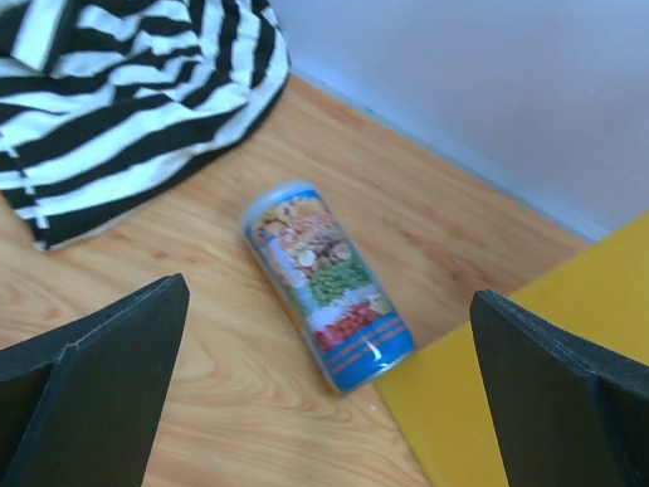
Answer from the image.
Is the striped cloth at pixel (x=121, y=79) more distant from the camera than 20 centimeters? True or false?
true
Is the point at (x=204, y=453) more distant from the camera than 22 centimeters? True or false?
true
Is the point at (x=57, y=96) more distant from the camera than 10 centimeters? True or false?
true
